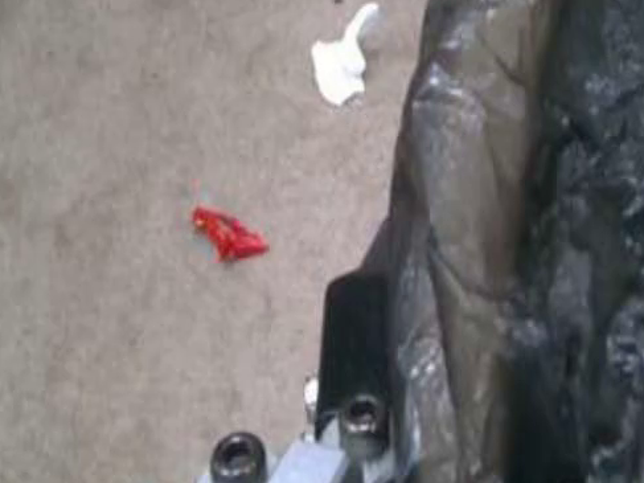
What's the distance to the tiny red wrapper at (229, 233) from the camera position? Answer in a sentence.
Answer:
The depth of the tiny red wrapper at (229, 233) is 697 mm.
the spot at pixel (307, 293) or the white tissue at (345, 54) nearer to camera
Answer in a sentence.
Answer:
Comparing the spot at pixel (307, 293) and the white tissue at (345, 54), the smaller distance from the camera belongs to the spot at pixel (307, 293).
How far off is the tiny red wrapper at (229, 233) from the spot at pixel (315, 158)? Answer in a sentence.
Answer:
The real-world distance between the spot at pixel (315, 158) and the tiny red wrapper at (229, 233) is approximately 127 mm.
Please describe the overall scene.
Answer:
The photo looks down on a plain, brownish-grey surface with a small crumpled red item and a crumpled white item lying on it. Dark, wrinkled plastic fills the right side of the view. Part of a mechanical device with metal bolts is visible at the bottom edge.
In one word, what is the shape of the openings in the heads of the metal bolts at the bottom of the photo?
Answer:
Hexagonal
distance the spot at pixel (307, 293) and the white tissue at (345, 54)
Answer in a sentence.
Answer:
A straight line from the spot at pixel (307, 293) to the white tissue at (345, 54) would be 259 mm long.
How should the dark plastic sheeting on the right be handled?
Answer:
Gently, to avoid tearing it.
